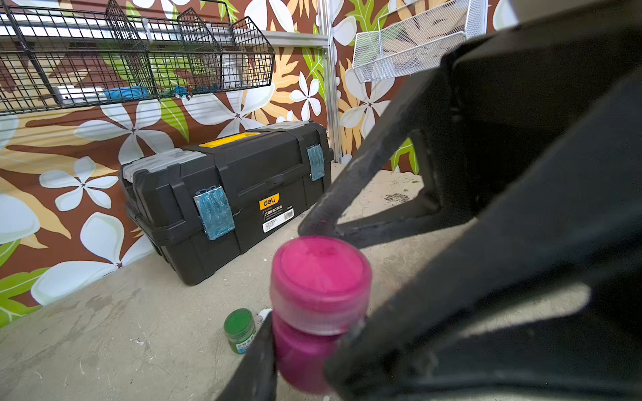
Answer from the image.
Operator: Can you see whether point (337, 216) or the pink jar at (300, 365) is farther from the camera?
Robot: point (337, 216)
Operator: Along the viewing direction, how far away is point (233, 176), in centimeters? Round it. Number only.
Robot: 38
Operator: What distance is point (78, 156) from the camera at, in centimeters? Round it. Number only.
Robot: 41
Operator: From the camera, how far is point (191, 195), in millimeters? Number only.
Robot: 335
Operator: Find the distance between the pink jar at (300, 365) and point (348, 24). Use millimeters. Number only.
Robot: 851
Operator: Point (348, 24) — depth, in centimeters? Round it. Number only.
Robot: 70
